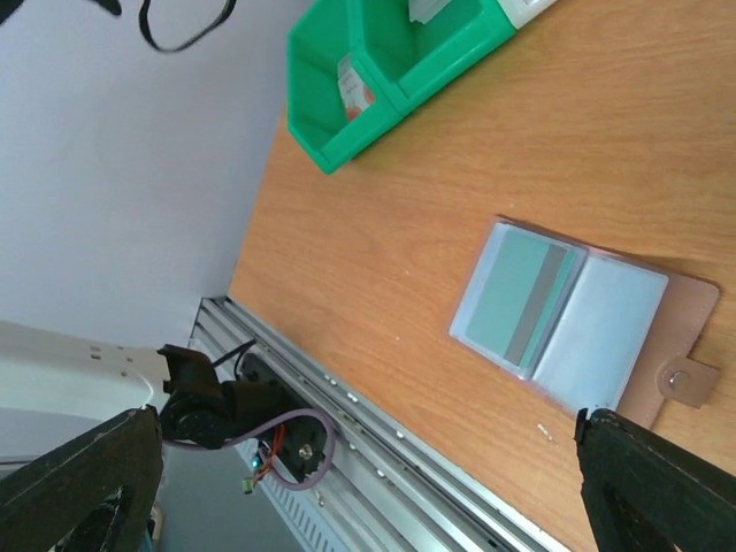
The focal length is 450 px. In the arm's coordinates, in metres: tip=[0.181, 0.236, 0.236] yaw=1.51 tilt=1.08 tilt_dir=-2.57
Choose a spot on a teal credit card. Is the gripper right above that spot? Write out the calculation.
Teal credit card: pixel (524, 273)
Spot straight below the gripper: (686, 432)
Error right in the picture ≈ -0.072 m
Error up in the picture ≈ 0.105 m
Picture right, in the arm's axes = (cos(yaw), sin(yaw)) = (cos(1.51), sin(1.51)) = (0.061, 0.998)
Picture up, in the arm's axes = (-sin(yaw), cos(yaw)) = (-0.998, 0.061)
Move = error right × picture right + error up × picture up = -0.072 × (0.061, 0.998) + 0.105 × (-0.998, 0.061) = (-0.109, -0.065) m
Goal = tip + move = (0.181, 0.236) + (-0.109, -0.065) = (0.072, 0.171) m
Distance to move = √((-0.109)² + (-0.065)²) = 0.127 m
Lined up (within 0.02 m)? 0.127 ≥ 0.02, so no
